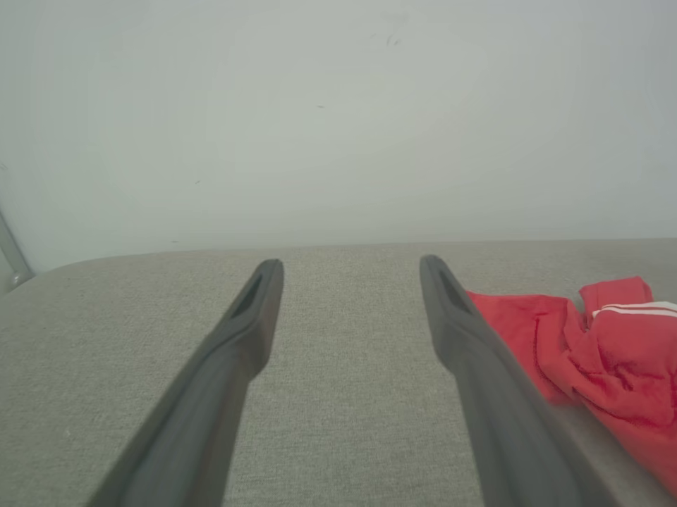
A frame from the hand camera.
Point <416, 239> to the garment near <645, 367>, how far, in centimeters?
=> 46.4
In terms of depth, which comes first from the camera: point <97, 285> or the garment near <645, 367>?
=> garment near <645, 367>
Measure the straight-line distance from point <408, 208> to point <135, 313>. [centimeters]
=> 44.2
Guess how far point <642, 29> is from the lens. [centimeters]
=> 47.8
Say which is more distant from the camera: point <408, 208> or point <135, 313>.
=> point <408, 208>
